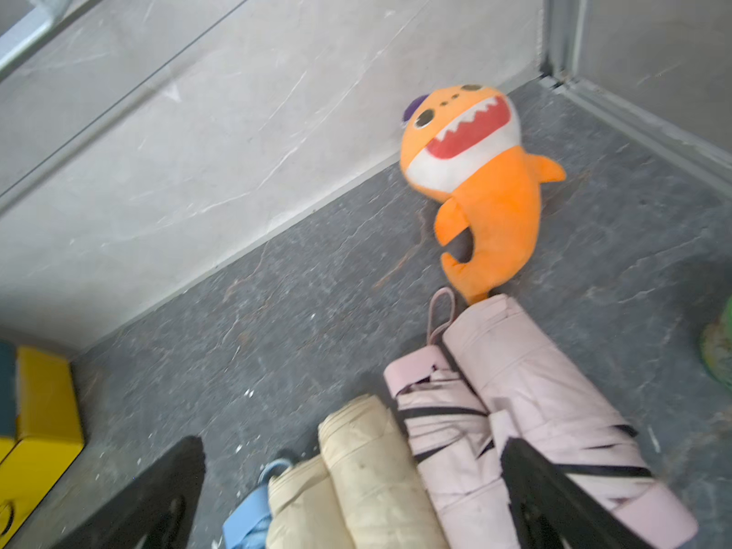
How much extra distance from the camera does the surface at (44, 393) have compared with the surface at (2, 196), in inches?
3.6
Farther one, the surface at (700, 223) or the surface at (144, 153)?
surface at (144, 153)
From where this photo was taken, how far away is the surface at (147, 68), in inches?
12.2
